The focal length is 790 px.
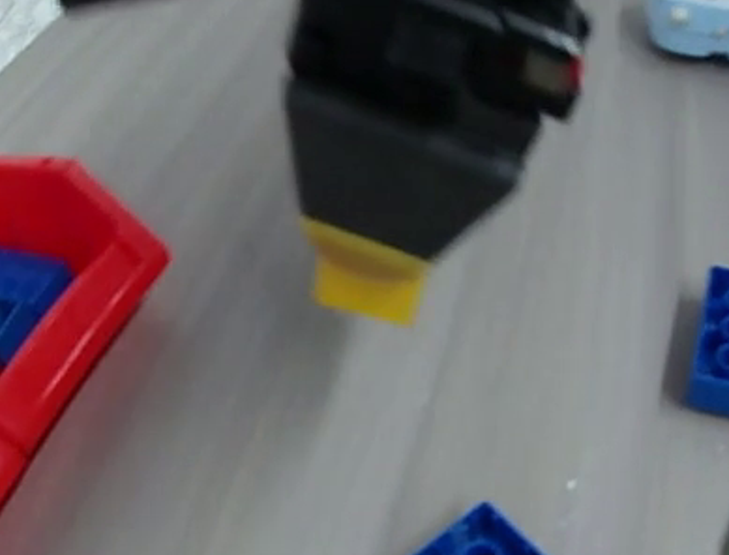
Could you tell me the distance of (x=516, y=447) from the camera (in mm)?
297

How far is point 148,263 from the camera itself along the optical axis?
0.357 metres

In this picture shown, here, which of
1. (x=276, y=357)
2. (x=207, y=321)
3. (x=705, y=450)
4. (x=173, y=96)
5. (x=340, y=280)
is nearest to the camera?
(x=340, y=280)

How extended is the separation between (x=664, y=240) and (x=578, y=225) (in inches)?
1.72

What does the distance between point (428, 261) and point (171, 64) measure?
17.11 inches

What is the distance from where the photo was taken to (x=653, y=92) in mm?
452

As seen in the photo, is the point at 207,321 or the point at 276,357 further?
the point at 207,321

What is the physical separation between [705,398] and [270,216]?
24.0 cm

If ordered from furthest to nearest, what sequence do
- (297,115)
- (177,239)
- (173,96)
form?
(173,96) > (177,239) > (297,115)

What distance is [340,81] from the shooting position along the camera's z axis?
17.9 cm

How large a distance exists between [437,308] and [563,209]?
89 mm

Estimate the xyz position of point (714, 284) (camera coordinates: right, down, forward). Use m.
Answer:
(0.151, 0.001, 0.315)

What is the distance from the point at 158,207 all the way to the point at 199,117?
0.092 meters

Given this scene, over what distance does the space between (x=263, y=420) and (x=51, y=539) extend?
0.106 m

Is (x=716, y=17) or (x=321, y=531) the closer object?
(x=321, y=531)

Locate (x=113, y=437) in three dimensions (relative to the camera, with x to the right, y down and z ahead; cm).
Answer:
(-11.1, 6.9, 33.0)

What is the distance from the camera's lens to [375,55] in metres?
0.164

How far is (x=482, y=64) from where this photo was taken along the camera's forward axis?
0.523 feet

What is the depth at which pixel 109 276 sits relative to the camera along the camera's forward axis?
348 millimetres

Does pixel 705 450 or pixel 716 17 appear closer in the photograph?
pixel 705 450

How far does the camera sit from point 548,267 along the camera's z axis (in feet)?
1.183

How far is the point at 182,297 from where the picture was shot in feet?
1.264

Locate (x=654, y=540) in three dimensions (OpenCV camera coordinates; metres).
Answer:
(0.105, 0.094, 0.258)
